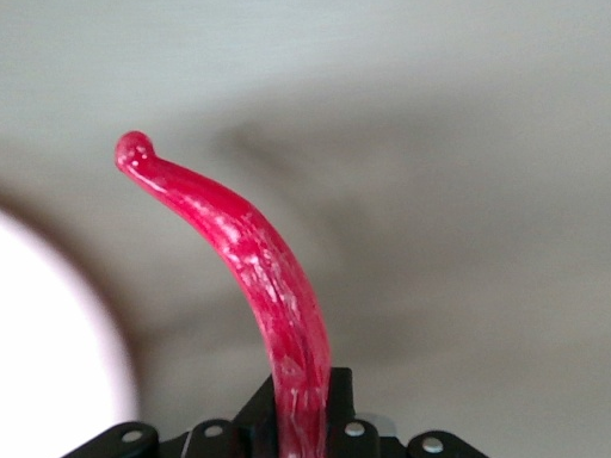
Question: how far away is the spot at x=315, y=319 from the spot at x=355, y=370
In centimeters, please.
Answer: 9.8

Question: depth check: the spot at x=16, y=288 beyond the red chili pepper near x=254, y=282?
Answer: yes

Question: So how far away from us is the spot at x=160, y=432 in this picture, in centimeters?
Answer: 23.5

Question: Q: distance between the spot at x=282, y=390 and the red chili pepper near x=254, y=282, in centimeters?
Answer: 3.3

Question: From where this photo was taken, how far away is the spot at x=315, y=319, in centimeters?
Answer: 14.3

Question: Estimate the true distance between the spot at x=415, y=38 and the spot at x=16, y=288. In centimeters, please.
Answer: 19.5

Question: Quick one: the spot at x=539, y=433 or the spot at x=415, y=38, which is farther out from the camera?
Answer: spot at x=539, y=433

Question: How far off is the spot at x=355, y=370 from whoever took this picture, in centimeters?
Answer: 22.8

